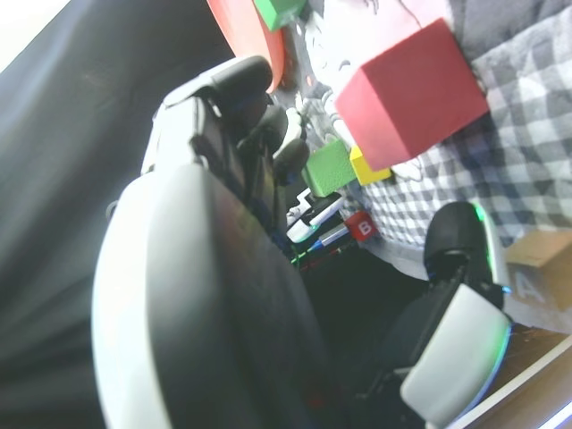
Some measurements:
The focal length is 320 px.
Estimate depth: the spot at pixel (315, 163). Answer in millimetres. Digits only.
293

I want to know how far the spot at pixel (412, 264) is from the camera. Answer in millimetres. Digits only.
313

Tell me how far into the scene the spot at pixel (415, 42) sits, measured from the camera. Answer in millimetres. Digits only.
108

Give me the depth of the spot at pixel (461, 69). Answer in millimetres. Digits only.
111

Please compute the straight-line distance between the spot at pixel (406, 107) and the spot at pixel (415, 42). Answer in millimetres. Digits only.
24

how about the spot at pixel (406, 107), is it farther than 60mm from the camera
Reply YES or NO.
YES.

depth from camera for the spot at pixel (467, 114)
Answer in millimetres. Digits only.
113

Work out how far the spot at pixel (398, 75) is from the camera's viewpoint. Answer in millimetres. Digits only.
108

